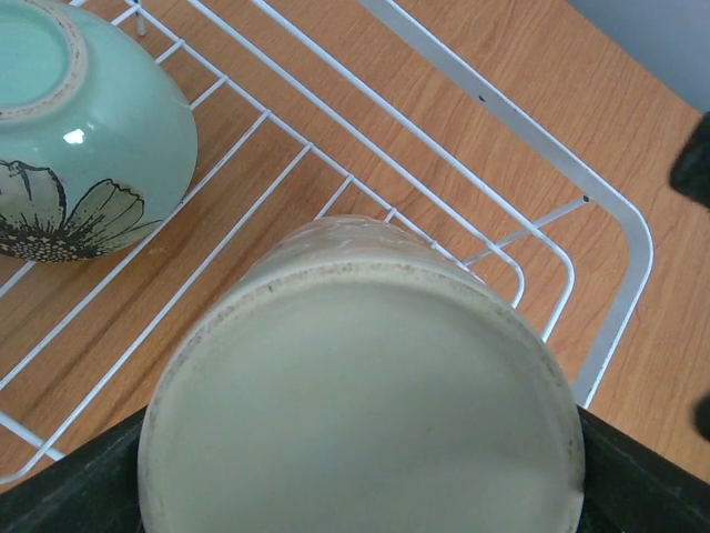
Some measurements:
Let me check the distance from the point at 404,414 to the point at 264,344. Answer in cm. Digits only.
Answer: 2.7
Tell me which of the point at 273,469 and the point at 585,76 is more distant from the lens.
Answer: point at 585,76
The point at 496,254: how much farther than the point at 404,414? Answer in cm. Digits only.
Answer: 20.1
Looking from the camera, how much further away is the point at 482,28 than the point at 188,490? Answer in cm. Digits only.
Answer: 25.1
